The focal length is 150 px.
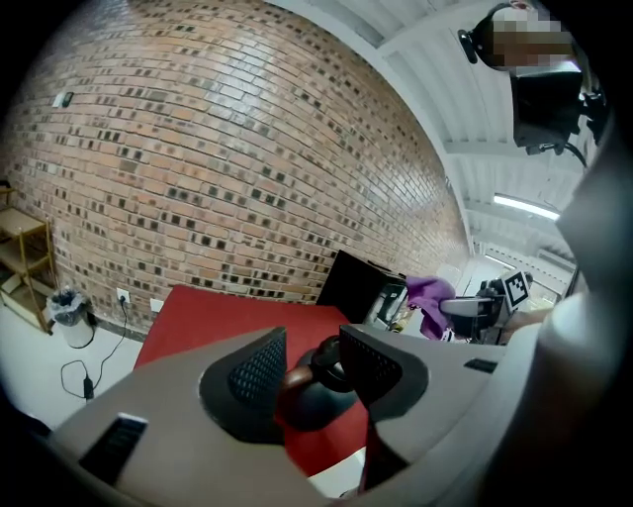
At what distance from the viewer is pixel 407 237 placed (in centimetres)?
140.1

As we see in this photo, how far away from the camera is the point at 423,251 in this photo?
170.5cm

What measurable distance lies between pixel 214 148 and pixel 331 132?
640 millimetres

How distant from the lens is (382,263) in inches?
52.37

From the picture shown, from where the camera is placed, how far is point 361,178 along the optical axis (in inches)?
36.59

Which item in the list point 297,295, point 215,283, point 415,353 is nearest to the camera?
point 415,353

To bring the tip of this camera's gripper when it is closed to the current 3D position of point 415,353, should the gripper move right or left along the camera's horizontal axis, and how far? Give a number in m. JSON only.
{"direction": "right", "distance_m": 0.035}

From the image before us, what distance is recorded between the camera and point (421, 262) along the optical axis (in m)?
1.790

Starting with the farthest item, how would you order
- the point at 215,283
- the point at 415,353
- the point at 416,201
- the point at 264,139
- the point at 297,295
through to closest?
the point at 416,201 > the point at 297,295 > the point at 215,283 > the point at 264,139 > the point at 415,353

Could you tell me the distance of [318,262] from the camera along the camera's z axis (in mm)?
995

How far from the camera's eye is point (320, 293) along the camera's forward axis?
1.073m

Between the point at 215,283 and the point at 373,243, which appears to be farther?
the point at 373,243

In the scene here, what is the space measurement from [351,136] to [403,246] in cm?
115.7

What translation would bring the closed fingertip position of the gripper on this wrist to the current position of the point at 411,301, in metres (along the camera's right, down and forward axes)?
(0.192, 0.055, 0.146)

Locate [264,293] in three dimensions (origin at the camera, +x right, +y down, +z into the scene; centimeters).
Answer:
(-29.7, 29.0, 89.1)

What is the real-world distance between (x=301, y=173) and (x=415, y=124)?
1.319 m

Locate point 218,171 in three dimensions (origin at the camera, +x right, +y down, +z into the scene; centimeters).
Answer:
(-43.6, -35.3, 58.4)

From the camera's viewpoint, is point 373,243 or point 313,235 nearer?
point 313,235

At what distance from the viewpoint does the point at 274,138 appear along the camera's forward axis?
636 millimetres

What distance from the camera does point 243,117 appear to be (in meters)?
0.540

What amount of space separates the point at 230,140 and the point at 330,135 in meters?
0.546

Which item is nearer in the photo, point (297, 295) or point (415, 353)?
point (415, 353)

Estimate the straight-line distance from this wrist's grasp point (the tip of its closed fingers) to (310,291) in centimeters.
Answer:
97.2

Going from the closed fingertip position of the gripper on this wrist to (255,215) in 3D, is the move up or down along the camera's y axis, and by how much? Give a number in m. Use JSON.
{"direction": "up", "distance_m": 0.218}

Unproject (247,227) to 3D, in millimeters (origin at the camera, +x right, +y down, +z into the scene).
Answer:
(-329, -104, 729)

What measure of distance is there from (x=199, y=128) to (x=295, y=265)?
0.902 m

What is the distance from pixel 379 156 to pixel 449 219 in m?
2.021
